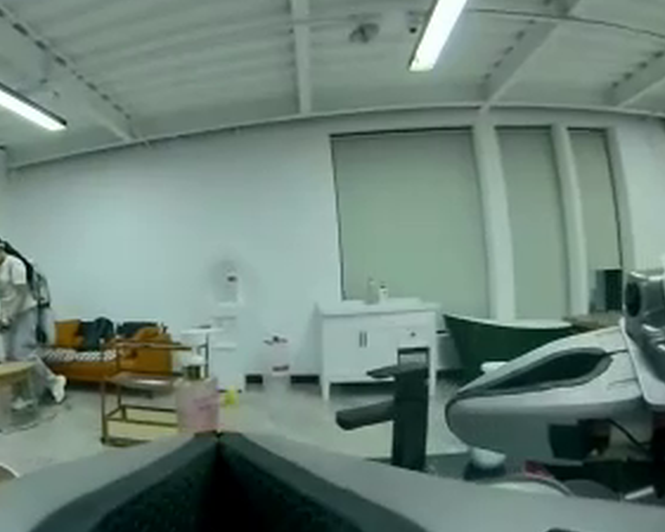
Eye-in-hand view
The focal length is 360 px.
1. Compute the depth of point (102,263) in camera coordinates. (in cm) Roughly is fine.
approx. 351 centimeters
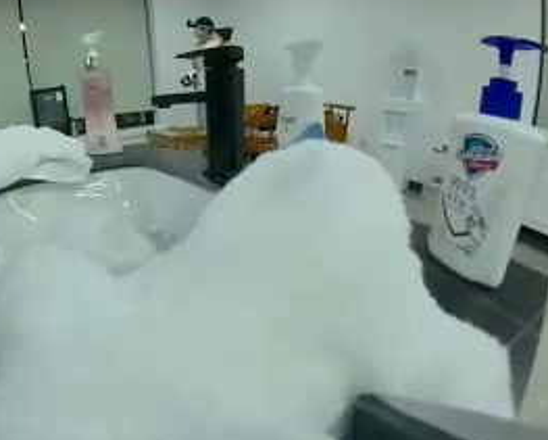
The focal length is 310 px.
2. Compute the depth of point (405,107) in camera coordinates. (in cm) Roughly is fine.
approx. 300 centimeters
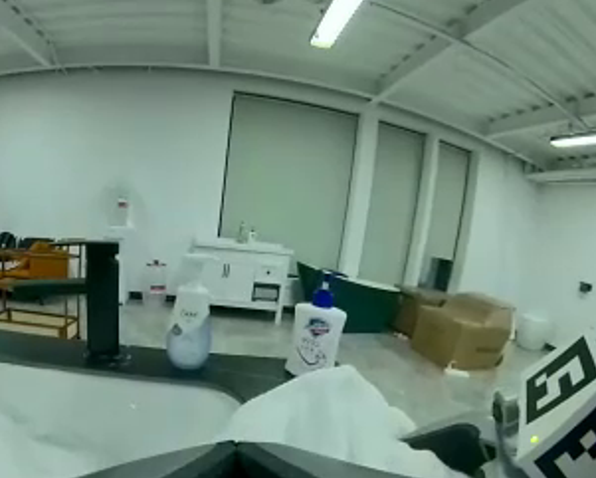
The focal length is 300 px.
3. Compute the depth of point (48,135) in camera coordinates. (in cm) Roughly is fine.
approx. 281 centimeters
